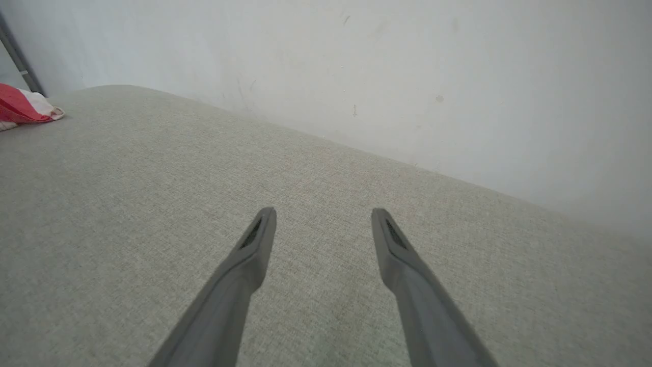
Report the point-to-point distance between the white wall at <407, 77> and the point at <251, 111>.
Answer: around 0.34 m
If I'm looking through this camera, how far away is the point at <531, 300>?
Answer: around 0.15 m
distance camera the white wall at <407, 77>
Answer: around 0.36 m
